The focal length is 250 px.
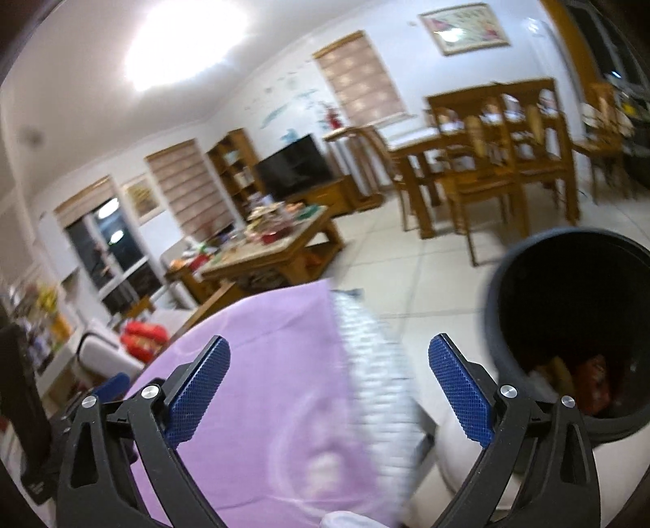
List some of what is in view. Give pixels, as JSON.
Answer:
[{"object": "black round trash bin", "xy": [568, 309]}, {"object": "white stool", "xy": [458, 455]}]

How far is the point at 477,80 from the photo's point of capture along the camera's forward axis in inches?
76.56

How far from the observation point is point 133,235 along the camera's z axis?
2.90 meters

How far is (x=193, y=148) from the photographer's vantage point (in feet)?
12.19

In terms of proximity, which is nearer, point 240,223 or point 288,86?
point 288,86

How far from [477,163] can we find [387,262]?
3.206ft

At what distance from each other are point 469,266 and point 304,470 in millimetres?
1494

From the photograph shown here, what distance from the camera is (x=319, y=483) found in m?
0.13

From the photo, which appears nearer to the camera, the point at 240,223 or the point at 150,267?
the point at 150,267

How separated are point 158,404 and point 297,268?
6.001 ft

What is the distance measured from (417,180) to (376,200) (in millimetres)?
1434

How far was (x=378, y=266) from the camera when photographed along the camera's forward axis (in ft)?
6.00

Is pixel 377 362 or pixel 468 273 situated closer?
pixel 377 362

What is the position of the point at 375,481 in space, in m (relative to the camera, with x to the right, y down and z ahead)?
(0.033, 0.140, 0.122)

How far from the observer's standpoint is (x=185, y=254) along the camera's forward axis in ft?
10.45

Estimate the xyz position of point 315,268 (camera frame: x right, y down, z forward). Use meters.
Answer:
(-0.090, -0.018, 2.096)

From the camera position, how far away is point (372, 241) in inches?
88.54

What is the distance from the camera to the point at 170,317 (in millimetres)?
1925
